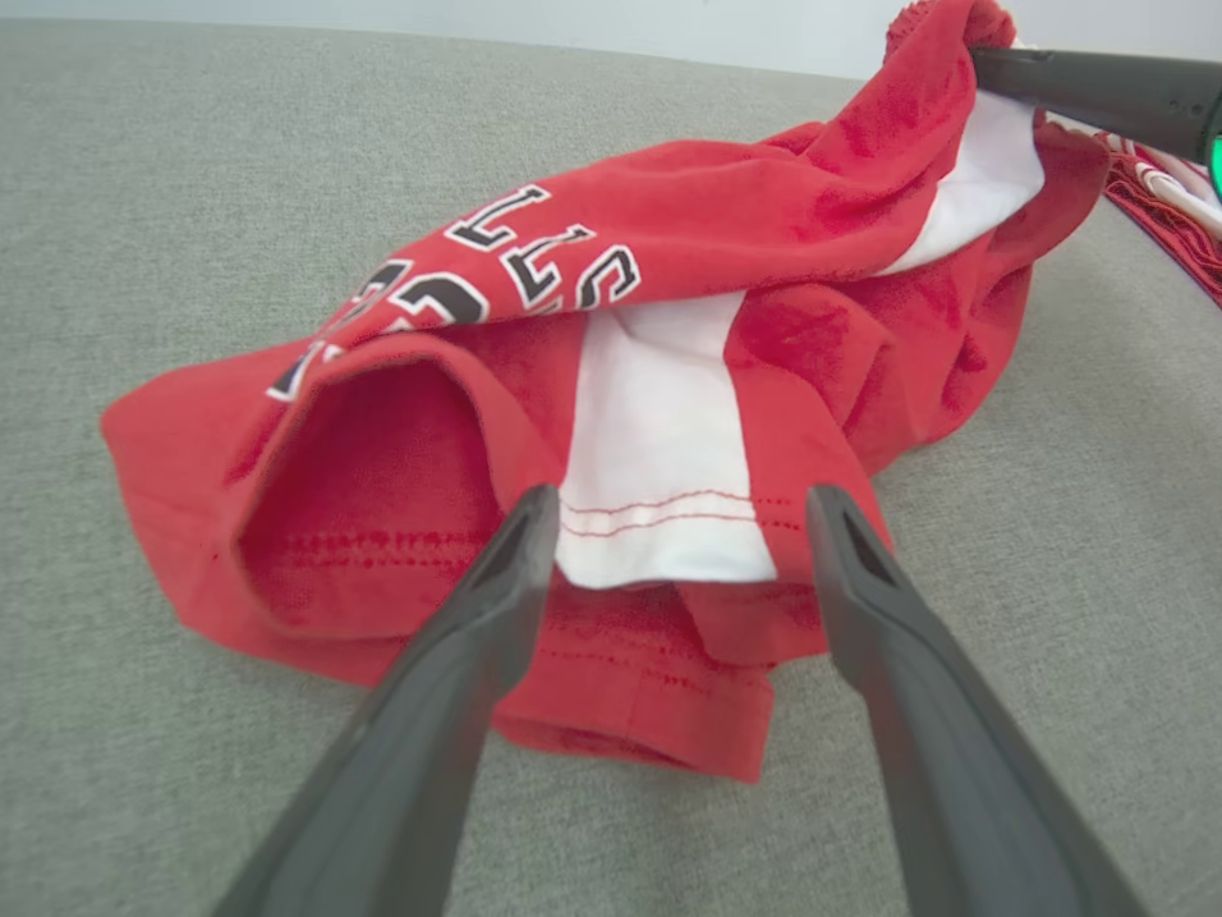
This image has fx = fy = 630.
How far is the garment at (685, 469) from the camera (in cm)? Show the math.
Physical size ≈ 10.4 cm
Edges: (535, 183), (785, 659)
Size in the image = sqrt((785 - 535)^2 + (659 - 183)^2) = 538 px
Depth = focal length * physical size / size in the image = 630 * 10.4 / 538 = 12.2 cm
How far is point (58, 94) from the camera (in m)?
0.212
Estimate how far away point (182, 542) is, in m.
0.108
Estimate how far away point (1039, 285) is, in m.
0.262
